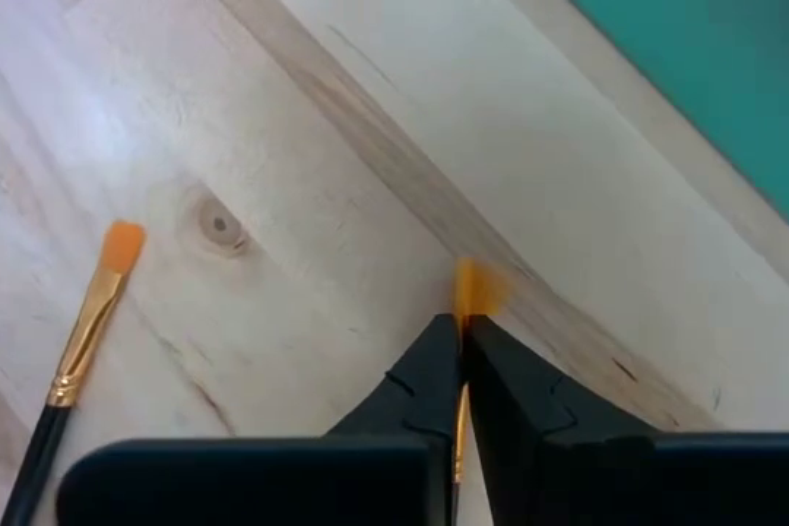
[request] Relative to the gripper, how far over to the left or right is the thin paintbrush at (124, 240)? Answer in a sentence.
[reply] The left-right offset of the thin paintbrush at (124, 240) with respect to the end effector is 7.4 centimetres to the left.
